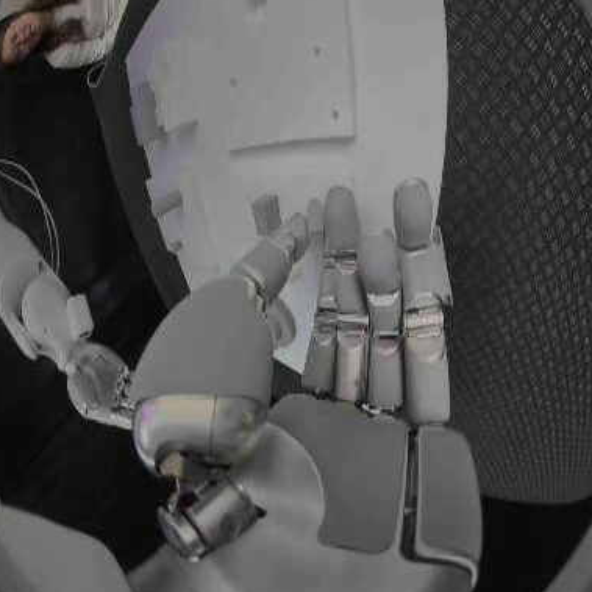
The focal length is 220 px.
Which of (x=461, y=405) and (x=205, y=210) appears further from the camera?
(x=205, y=210)

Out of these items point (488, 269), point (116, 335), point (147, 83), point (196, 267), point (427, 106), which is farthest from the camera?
point (116, 335)

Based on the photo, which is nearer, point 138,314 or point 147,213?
point 147,213

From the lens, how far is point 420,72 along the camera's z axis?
72 millimetres

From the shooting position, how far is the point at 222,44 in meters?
0.109

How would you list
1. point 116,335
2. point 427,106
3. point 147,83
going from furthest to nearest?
1. point 116,335
2. point 147,83
3. point 427,106

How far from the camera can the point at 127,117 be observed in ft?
0.858

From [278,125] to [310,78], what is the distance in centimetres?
3.3

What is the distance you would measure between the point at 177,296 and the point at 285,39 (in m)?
0.511

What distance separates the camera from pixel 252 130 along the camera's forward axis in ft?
0.440

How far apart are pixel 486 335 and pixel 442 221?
80 mm

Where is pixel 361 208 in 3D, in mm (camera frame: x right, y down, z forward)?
(42, -44, 128)

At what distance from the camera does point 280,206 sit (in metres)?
0.152

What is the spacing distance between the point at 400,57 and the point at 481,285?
0.119m

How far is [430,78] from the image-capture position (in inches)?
2.82

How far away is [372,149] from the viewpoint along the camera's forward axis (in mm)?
107

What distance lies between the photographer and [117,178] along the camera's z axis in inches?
16.58

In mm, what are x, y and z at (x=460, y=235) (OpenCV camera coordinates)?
(99, -28, 105)

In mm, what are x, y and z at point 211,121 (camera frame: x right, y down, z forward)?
(-75, -123, 156)

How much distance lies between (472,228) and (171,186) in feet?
0.991

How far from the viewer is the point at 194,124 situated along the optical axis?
0.170m

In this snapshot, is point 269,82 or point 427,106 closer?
point 427,106

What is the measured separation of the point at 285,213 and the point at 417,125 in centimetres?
10.0
